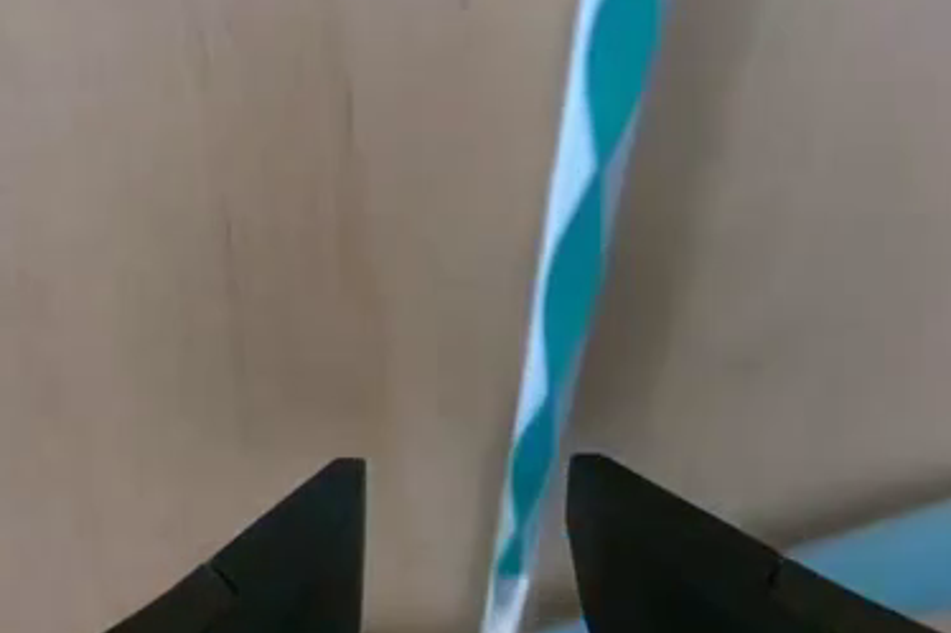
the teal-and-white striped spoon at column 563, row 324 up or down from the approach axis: Up
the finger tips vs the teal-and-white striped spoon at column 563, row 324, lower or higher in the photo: Lower
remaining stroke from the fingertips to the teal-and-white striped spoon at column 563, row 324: 0.9 centimetres
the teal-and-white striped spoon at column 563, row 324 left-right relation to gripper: Right
